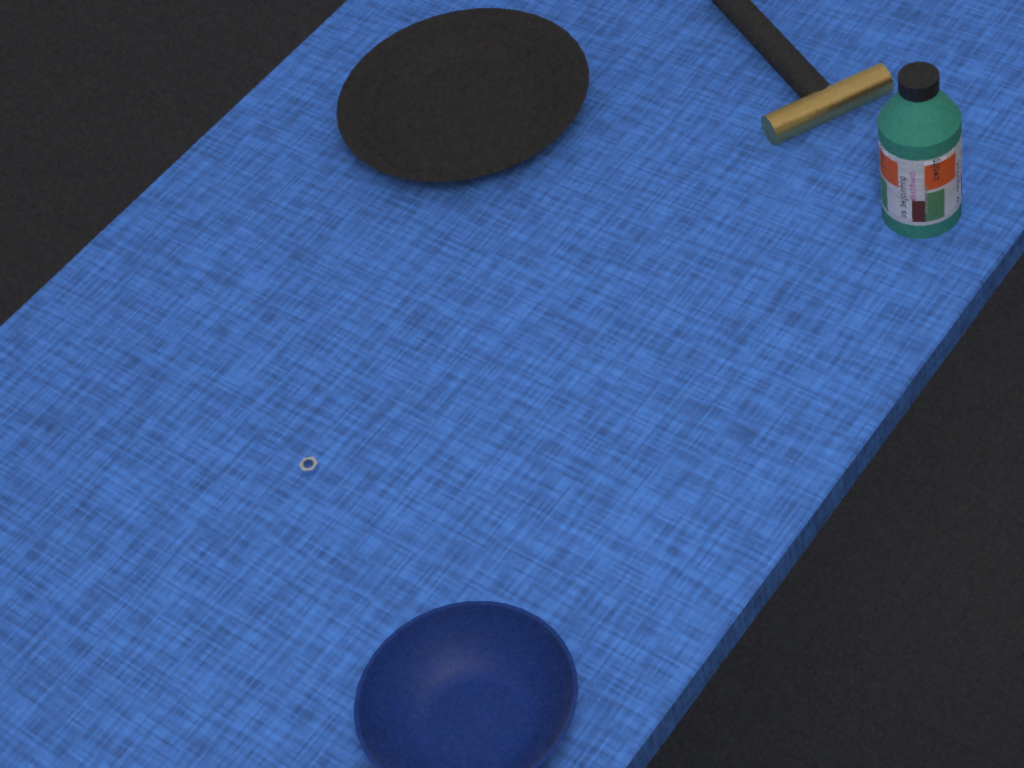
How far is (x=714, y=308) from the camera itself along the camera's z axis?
150.8 centimetres

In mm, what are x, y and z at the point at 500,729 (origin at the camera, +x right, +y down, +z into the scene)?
(-8, 229, 1295)

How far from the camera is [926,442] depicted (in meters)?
2.519

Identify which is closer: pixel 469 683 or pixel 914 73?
pixel 469 683

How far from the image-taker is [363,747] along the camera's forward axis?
126.4cm

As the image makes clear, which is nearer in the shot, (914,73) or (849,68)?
(914,73)

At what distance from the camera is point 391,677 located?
1315mm

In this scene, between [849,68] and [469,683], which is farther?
[849,68]

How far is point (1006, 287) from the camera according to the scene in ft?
8.739

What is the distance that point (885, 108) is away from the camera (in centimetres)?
146.3

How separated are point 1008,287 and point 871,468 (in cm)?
35.7

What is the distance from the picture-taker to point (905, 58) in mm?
1653

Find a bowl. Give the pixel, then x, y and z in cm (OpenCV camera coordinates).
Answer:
[467,690], at (-3.0, 20.7, 131.9)

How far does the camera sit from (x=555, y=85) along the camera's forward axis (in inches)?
66.67

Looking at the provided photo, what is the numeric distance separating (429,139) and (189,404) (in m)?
0.326

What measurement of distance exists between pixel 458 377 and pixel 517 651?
269 millimetres

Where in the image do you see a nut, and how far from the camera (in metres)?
[309, 462], 1.475 metres

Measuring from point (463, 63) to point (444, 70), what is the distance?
1.8cm

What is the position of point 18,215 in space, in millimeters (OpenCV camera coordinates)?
(-786, -268, 3118)
